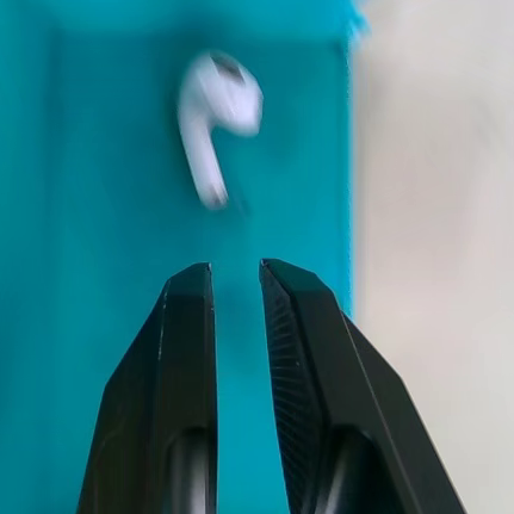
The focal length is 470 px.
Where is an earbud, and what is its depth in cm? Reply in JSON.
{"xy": [221, 94], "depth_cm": 14.2}
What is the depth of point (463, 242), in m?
0.167
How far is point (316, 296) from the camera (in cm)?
7.5
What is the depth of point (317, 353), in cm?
6.5
